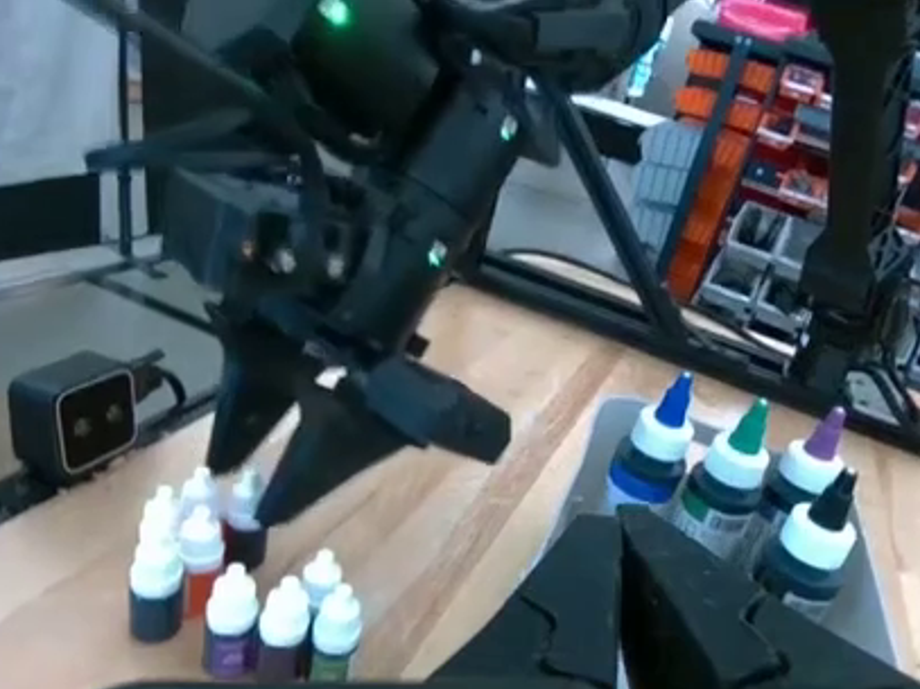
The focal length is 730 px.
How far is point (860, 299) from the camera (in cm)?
60.6
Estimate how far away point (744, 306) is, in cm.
225.9
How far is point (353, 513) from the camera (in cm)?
38.1
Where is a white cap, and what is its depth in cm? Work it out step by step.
Position in the image: (337, 624)
Opposite edges: (330, 655), (347, 587)
Size in pixels = √((347 - 330)² + (655 - 587)²) = 70 px
True size ≈ 2.6 cm
Depth = focal length × true size / size in pixels = 730 × 2.6 / 70 = 27.1 cm
